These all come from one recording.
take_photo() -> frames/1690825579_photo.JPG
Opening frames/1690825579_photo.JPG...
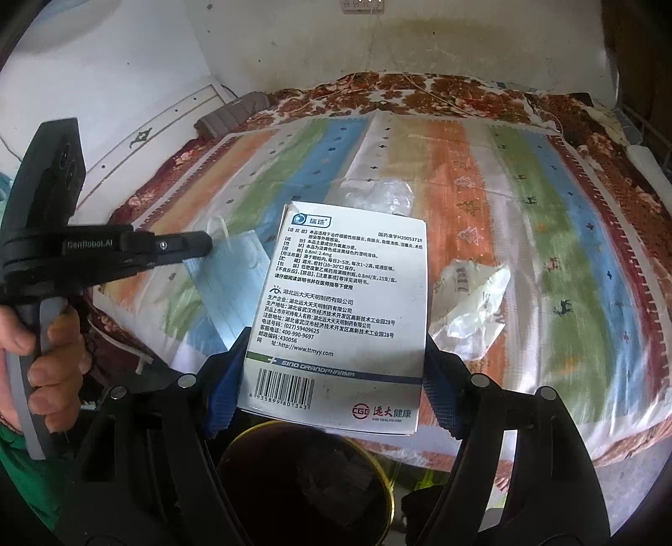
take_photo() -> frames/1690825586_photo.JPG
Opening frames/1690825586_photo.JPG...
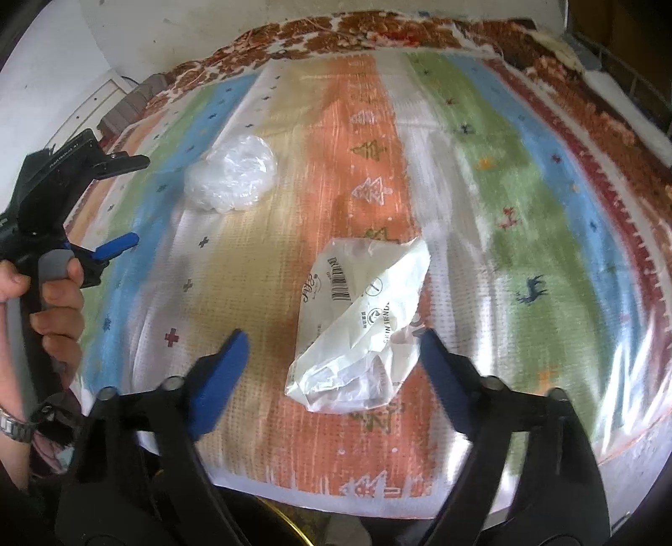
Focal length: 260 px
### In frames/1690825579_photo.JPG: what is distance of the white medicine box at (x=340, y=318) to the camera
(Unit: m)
0.100m

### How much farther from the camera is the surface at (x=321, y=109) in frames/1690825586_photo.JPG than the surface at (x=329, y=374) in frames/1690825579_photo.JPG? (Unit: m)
0.262m

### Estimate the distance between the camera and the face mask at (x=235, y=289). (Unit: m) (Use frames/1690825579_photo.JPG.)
0.164m

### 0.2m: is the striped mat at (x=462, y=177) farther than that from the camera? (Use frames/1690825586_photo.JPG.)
Yes

